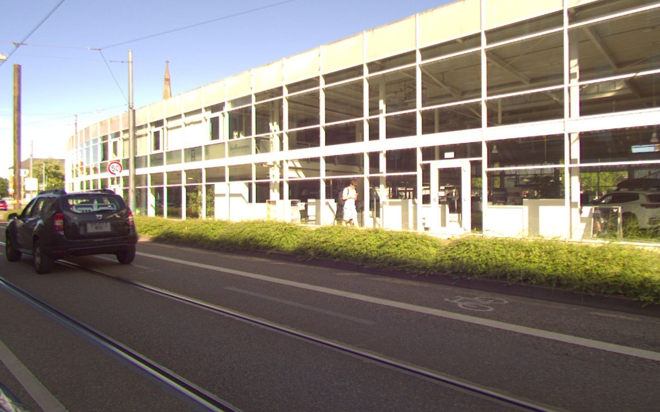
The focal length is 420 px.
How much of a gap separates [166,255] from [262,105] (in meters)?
10.9

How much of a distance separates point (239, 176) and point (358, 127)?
7.40m

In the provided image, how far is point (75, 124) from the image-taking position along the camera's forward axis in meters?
57.2

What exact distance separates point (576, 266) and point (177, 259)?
8.66m

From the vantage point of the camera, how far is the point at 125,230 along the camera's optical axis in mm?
8385

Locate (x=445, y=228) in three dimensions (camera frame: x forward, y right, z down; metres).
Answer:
(12.86, 3.52, 0.67)

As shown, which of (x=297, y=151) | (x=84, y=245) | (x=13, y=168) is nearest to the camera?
(x=84, y=245)

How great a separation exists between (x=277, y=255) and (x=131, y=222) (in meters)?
3.33

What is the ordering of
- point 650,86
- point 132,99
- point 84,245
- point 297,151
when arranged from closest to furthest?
point 84,245 < point 297,151 < point 650,86 < point 132,99

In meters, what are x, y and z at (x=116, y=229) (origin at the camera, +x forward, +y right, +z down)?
(8.28, -4.09, 0.43)

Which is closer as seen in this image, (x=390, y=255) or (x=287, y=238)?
(x=390, y=255)

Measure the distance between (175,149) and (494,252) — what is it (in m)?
21.6

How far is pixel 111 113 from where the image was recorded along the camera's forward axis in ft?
88.0

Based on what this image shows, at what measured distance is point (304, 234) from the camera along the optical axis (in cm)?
1088

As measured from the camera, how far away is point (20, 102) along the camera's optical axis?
3689cm

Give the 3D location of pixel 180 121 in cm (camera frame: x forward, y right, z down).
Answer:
(2435, -854, -472)

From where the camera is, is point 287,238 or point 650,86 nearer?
point 287,238

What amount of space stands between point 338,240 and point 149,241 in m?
3.92

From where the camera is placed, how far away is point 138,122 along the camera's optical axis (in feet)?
90.6

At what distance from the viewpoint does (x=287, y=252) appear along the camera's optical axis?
34.5ft

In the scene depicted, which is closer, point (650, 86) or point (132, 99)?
point (650, 86)

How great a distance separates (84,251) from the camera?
7823mm

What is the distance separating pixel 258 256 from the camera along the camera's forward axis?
10746 millimetres
